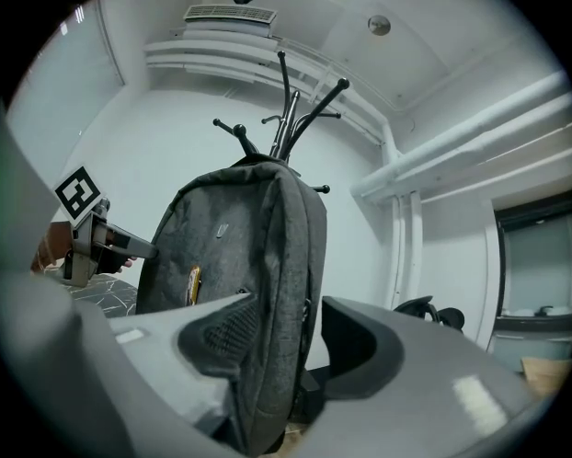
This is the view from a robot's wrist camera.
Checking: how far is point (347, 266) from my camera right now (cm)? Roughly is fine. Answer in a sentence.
It's 118 cm away.
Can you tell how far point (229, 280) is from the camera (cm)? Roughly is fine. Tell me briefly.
15 cm from the camera.
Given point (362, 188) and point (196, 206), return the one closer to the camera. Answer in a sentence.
That's point (196, 206).
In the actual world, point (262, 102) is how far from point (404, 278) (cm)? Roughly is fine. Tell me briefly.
216 cm or so.
